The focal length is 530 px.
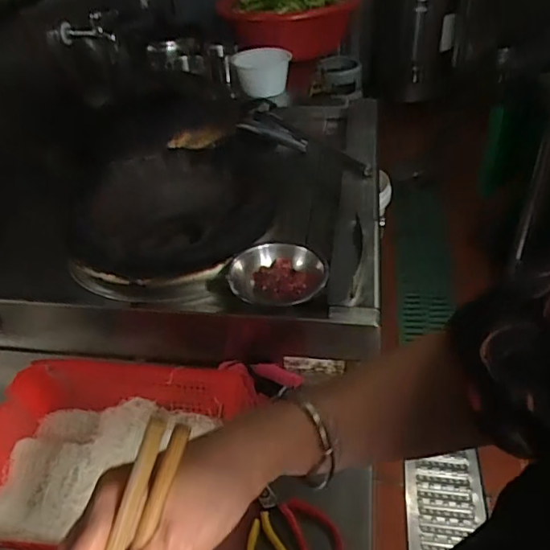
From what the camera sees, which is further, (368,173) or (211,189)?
(211,189)

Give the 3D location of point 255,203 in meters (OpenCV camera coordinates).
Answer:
(-0.052, -0.192, 1.415)

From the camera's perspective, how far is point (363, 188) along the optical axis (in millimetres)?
1154

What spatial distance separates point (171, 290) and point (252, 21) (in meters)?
1.292

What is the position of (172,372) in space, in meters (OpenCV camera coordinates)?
(-0.145, 0.139, 0.754)

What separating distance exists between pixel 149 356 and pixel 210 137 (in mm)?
614

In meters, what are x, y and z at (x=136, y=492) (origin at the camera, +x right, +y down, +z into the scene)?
(-0.066, 0.104, 0.253)

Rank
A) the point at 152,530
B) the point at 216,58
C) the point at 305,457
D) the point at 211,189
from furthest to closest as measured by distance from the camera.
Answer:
1. the point at 216,58
2. the point at 211,189
3. the point at 305,457
4. the point at 152,530

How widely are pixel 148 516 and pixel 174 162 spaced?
3.376ft

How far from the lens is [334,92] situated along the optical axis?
2134 mm

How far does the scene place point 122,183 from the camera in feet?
3.862

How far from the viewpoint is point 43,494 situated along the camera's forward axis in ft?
2.226

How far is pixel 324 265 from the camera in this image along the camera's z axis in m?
0.943

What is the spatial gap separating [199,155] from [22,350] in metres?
0.553

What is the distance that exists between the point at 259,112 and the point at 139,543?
4.230 feet

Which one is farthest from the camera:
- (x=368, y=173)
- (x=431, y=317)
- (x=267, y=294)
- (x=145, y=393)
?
(x=431, y=317)

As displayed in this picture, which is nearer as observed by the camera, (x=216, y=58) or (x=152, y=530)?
(x=152, y=530)

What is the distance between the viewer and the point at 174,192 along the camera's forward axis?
122.5 centimetres

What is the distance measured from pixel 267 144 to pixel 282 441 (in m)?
1.114

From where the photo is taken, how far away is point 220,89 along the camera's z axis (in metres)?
1.480

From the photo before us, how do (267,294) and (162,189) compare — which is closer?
(267,294)

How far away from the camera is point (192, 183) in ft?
4.074

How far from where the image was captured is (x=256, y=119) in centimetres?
135.1
